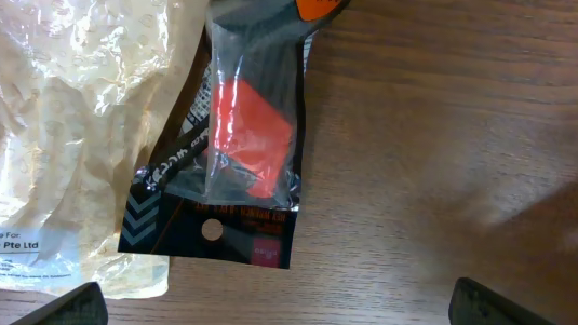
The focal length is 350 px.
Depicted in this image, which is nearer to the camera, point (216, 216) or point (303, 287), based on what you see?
point (216, 216)

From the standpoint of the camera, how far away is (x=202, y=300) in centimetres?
20.0

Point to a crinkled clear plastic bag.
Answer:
[54,122]

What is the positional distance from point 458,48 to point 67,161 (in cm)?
16.2

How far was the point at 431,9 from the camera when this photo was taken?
140 millimetres

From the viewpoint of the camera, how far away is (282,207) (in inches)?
6.55

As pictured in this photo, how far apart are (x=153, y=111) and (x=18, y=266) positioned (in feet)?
0.273

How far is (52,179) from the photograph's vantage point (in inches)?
5.13

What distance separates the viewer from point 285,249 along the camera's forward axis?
0.560 feet

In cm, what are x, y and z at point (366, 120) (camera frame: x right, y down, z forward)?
(3.4, -1.9, 15.8)

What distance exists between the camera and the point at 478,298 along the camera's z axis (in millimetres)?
83

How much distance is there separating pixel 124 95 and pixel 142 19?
32mm

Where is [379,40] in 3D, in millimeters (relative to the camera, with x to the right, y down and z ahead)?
(37, -49, 144)

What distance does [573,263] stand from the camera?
0.197 meters

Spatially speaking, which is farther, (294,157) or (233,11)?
(294,157)

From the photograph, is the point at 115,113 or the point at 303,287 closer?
the point at 115,113

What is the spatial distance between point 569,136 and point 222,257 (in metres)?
0.172

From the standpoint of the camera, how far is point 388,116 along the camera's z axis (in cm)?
15.8
